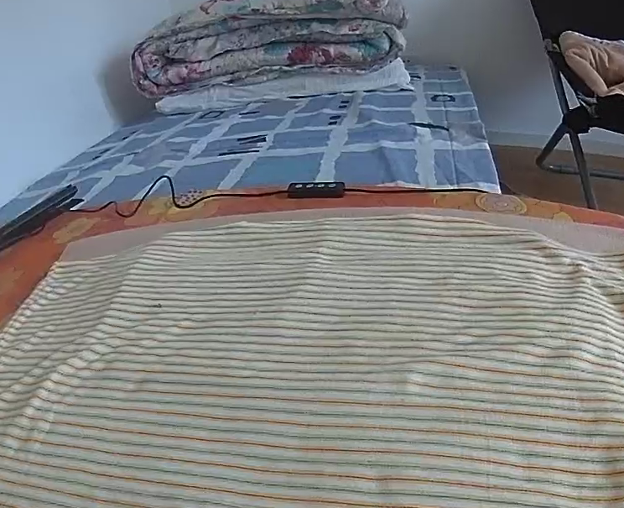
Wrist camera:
- the surface at x=276, y=448 depth value: 0.281 m
- camera-to-surface at x=311, y=105 distance: 1.230 m
- depth to the surface at x=44, y=106: 1.162 m
